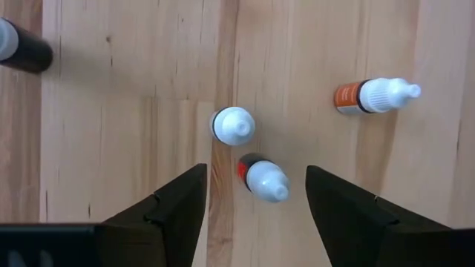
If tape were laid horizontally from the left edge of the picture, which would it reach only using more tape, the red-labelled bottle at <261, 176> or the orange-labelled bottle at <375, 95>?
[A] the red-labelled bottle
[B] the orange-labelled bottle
[B] the orange-labelled bottle

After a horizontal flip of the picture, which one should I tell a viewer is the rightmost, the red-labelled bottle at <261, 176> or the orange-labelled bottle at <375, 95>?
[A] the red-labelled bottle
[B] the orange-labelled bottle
[A] the red-labelled bottle

